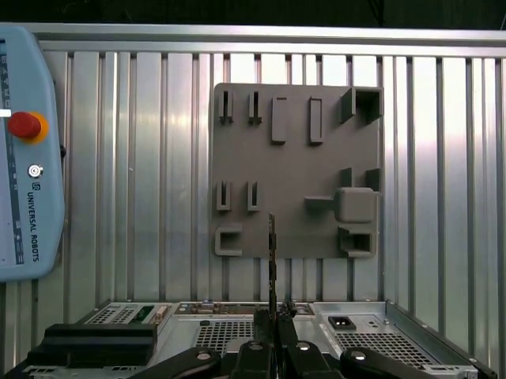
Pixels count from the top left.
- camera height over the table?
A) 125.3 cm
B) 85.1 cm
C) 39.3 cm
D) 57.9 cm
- C
